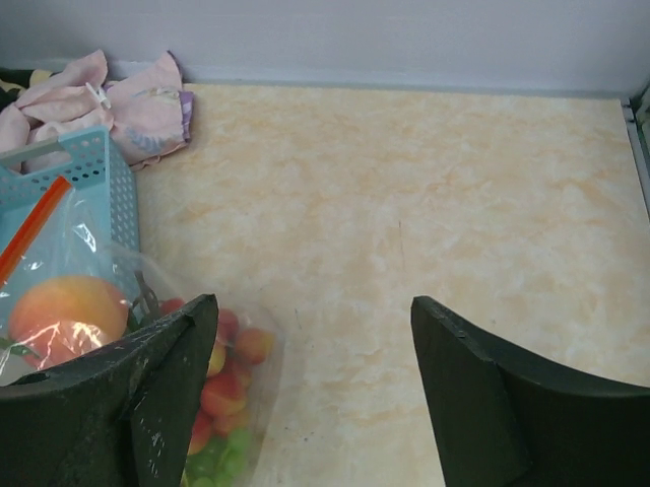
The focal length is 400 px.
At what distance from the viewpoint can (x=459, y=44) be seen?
55.4 cm

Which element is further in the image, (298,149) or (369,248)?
(298,149)

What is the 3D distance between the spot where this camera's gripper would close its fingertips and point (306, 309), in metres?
0.290

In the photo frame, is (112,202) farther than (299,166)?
No

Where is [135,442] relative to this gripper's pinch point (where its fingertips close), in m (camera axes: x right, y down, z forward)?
(-0.036, 0.021, -0.067)

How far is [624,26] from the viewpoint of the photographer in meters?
0.495

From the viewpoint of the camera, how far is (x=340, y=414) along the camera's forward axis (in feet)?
1.239

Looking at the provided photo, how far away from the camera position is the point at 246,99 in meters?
0.619

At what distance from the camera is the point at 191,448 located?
1.073 feet

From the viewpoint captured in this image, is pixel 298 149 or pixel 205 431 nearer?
pixel 205 431

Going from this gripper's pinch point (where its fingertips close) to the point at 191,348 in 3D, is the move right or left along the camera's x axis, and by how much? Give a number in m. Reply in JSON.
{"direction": "left", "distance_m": 0.036}

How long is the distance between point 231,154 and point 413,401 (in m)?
0.399

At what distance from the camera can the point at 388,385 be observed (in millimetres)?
386

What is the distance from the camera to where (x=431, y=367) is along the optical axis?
0.124 m

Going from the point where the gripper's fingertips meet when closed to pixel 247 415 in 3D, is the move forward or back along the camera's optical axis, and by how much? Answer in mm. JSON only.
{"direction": "forward", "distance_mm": 207}

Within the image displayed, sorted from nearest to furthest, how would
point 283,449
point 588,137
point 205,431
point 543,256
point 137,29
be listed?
point 205,431 → point 283,449 → point 543,256 → point 588,137 → point 137,29

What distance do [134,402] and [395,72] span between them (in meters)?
0.625

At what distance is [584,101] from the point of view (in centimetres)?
54.6

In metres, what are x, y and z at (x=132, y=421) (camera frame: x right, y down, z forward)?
(-0.039, 0.036, 0.080)

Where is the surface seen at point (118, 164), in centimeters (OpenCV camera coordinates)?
(-25.8, -10.2, 49.3)

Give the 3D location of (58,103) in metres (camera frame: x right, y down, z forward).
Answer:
(-0.383, -0.205, 0.564)

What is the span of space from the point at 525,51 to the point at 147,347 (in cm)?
62.7

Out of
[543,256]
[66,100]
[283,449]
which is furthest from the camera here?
[66,100]

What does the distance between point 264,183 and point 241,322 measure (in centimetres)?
19.4

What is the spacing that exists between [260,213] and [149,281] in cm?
18.7

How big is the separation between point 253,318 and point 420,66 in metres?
0.444

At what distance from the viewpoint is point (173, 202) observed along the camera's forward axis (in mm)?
531
